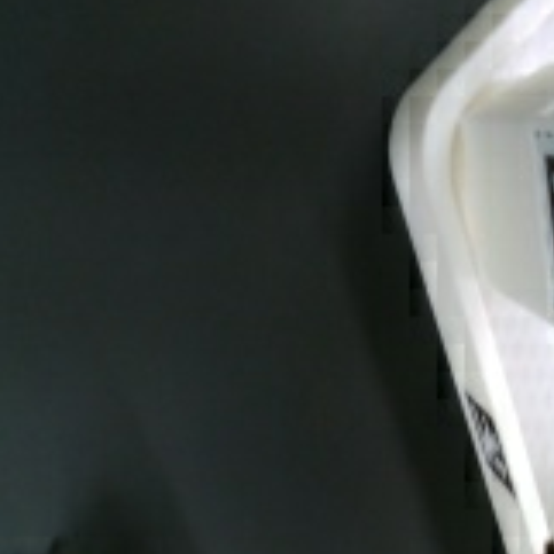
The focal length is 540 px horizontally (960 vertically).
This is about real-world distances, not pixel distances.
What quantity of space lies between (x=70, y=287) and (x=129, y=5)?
57 millimetres

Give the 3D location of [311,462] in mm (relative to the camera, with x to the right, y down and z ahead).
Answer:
(13, 40, 204)

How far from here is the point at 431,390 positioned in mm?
207

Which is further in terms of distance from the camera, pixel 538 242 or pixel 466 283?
pixel 466 283

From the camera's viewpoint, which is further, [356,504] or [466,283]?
[356,504]

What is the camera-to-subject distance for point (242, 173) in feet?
0.625

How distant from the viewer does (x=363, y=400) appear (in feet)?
0.670

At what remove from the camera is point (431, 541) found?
213 millimetres

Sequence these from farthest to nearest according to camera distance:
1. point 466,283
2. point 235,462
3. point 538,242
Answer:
point 235,462
point 466,283
point 538,242

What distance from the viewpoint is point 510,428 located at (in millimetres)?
182

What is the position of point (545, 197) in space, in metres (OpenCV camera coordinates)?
(0.067, -0.011, 0.136)

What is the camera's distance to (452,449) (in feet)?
0.690

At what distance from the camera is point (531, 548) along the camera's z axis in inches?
7.47

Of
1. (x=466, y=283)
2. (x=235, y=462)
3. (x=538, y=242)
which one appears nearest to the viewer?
(x=538, y=242)

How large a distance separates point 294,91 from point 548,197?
0.086 metres

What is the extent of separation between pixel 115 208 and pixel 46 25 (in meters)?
0.039

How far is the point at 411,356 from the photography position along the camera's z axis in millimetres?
204

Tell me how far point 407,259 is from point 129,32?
0.352 feet

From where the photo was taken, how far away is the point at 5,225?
7.20 inches

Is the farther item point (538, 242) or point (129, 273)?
point (129, 273)

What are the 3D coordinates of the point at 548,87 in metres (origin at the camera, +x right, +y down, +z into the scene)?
(0.071, -0.028, 0.144)

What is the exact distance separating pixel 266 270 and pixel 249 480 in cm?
4.5

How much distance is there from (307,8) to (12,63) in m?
0.098
